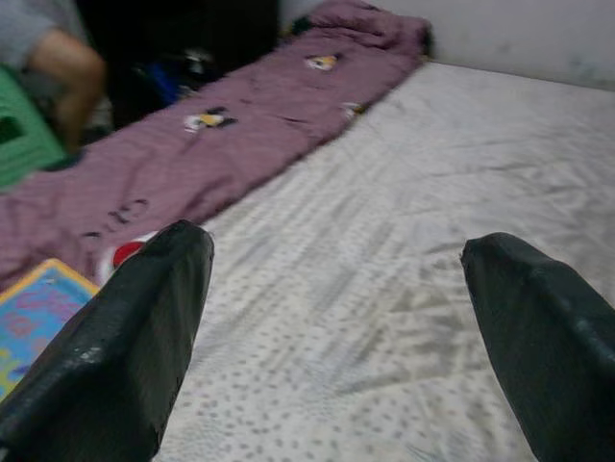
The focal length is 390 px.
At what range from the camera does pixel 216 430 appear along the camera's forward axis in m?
0.407

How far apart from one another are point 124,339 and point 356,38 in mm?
1364

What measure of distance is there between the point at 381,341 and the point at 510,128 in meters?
0.673

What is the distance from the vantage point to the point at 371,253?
0.600 meters

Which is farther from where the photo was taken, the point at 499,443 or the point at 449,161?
the point at 449,161

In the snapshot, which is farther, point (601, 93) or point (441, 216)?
point (601, 93)

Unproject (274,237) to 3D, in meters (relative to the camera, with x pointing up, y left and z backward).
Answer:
(-0.016, 0.055, -0.633)

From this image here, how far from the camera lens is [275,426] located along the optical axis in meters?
0.408

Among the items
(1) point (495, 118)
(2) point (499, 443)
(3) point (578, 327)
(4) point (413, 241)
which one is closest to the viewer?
(3) point (578, 327)

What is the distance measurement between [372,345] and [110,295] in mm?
450

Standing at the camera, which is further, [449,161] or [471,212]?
[449,161]

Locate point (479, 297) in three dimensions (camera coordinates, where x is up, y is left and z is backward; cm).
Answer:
(-1.7, -4.2, -9.7)

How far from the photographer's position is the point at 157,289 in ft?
0.224

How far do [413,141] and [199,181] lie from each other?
0.465 m

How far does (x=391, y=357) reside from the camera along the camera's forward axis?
46.8 cm

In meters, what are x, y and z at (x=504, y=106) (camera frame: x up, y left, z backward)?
(0.306, -0.494, -0.991)

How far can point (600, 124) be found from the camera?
909mm

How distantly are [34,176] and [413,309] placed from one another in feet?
2.487

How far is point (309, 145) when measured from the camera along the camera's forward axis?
0.840 m

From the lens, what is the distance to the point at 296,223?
0.658 metres

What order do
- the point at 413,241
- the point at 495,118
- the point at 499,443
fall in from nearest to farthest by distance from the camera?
the point at 499,443, the point at 413,241, the point at 495,118

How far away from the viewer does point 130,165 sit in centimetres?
79.0

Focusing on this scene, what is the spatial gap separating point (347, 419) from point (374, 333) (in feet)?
0.370
